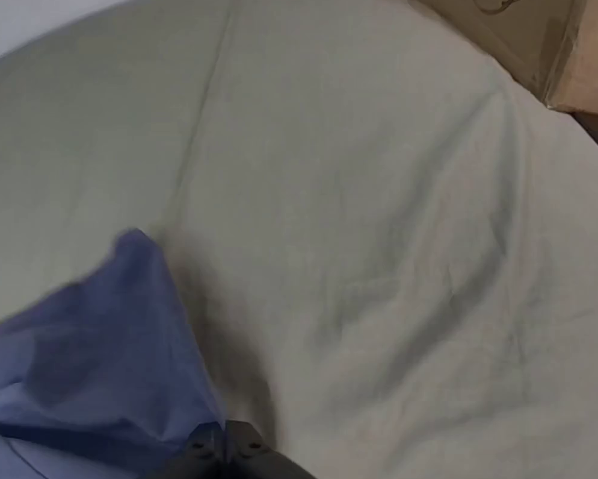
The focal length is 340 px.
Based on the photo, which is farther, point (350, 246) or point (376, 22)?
point (376, 22)

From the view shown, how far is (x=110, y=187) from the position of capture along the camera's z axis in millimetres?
237

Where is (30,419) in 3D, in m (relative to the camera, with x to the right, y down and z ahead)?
(-0.145, 0.098, 0.129)

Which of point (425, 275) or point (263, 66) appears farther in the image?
point (263, 66)

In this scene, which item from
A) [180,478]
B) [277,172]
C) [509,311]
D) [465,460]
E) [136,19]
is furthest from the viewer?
[136,19]

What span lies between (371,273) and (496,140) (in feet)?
0.62

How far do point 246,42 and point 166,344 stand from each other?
0.36 m

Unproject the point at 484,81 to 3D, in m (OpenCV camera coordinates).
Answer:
(0.216, -0.180, 0.334)

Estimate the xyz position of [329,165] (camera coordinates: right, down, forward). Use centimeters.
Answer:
(2.3, -5.3, 24.5)

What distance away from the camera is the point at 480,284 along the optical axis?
19.6 centimetres

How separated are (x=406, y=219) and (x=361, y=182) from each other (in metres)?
0.04

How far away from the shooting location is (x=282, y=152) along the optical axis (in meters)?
0.25

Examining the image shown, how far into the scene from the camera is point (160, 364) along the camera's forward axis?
0.15m

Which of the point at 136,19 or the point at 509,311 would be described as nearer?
the point at 509,311

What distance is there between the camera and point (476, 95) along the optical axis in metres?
0.31

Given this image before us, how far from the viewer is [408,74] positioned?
326 millimetres

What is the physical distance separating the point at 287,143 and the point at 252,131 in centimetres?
3.1

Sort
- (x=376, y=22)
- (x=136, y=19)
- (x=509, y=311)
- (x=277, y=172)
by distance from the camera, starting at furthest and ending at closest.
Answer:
(x=136, y=19) > (x=376, y=22) > (x=277, y=172) > (x=509, y=311)

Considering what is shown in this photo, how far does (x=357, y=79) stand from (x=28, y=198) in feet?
1.07

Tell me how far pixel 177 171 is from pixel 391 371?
19.9 cm

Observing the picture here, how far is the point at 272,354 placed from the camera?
0.17 metres

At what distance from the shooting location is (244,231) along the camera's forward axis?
0.698 feet

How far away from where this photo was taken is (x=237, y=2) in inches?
18.28
